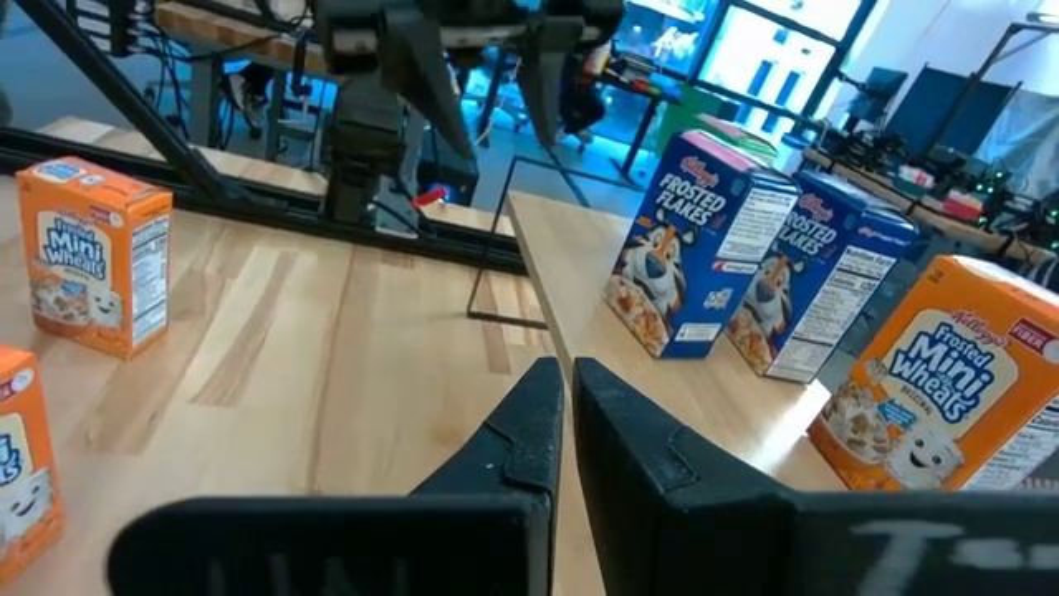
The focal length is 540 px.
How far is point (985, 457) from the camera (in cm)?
22.5
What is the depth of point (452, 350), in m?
0.52
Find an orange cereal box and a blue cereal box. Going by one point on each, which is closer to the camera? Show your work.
Orange cereal box: pixel (30, 507), depth ≈ 25.2 cm
Blue cereal box: pixel (718, 199), depth ≈ 29.2 cm
Comparison: 25.2 < 29.2
Closer: orange cereal box
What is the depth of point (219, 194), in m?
0.59
